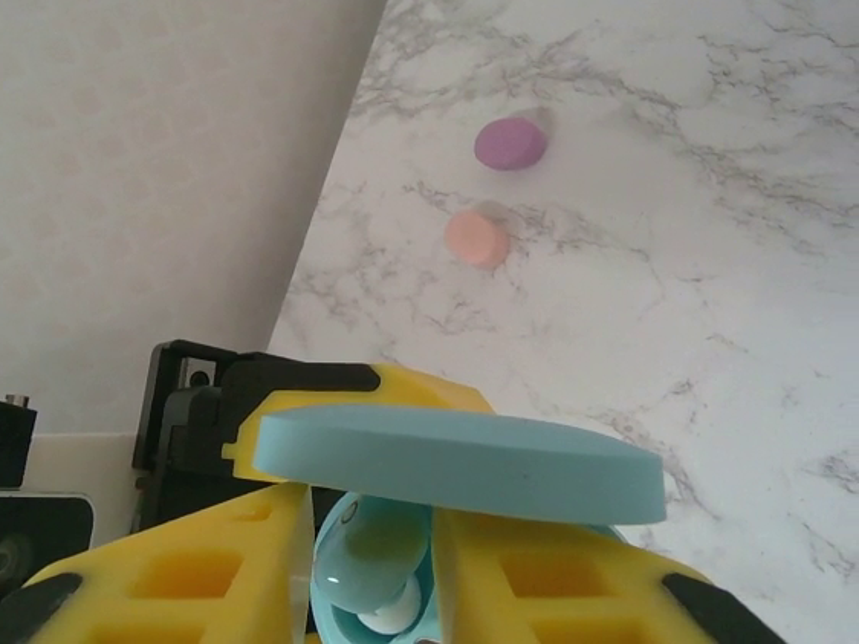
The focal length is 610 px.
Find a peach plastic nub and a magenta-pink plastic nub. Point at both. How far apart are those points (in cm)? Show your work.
Peach plastic nub: at (477, 237), depth ~ 50.4 cm
Magenta-pink plastic nub: at (509, 144), depth ~ 50.3 cm
Offset in the image plane ~ 8.2 cm
Depth offset = 50.4 - 50.3 = 0.1 cm
Total distance = sqrt(offset in the image plane**2 + depth offset**2) = sqrt(8.2**2 + 0.1**2) = 8.2 cm
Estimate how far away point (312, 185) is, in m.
0.804
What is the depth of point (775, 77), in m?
0.388
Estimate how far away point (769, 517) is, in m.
0.335
